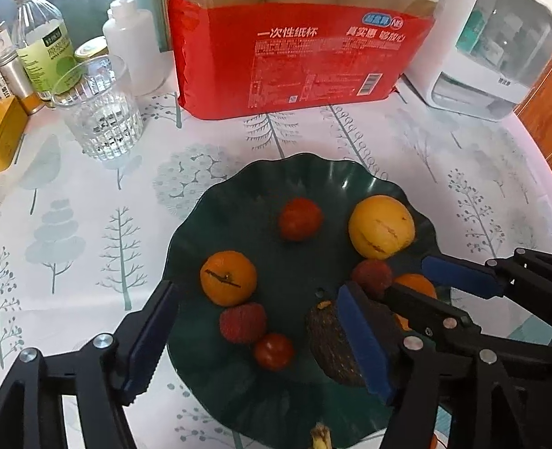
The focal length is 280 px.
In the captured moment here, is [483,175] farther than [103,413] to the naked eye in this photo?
Yes

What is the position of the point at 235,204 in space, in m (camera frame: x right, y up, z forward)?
(-0.033, 0.017, 0.229)

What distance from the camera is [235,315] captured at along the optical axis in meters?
0.178

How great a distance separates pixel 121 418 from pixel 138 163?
0.836 feet

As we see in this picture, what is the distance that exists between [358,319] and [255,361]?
0.399 ft

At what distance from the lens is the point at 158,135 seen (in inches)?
10.75

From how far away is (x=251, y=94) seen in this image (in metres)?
0.261

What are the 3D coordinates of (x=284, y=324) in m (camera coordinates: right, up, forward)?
(0.007, -0.076, 0.204)

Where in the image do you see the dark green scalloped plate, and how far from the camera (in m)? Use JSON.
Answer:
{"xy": [293, 402], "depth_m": 0.175}

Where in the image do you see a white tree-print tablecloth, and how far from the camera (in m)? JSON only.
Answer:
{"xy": [42, 224], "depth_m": 0.211}

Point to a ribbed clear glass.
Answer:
[99, 120]

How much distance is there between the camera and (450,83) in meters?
0.313

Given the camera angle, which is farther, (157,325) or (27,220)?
(27,220)

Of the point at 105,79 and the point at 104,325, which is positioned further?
the point at 105,79

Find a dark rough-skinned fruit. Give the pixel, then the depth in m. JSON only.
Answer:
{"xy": [330, 344], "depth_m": 0.159}

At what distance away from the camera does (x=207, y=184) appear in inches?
10.01

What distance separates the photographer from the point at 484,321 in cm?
22.7

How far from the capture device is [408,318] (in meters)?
0.129

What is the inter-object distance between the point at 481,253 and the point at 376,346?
0.907ft

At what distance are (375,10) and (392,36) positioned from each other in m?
0.045

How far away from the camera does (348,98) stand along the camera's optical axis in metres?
0.318
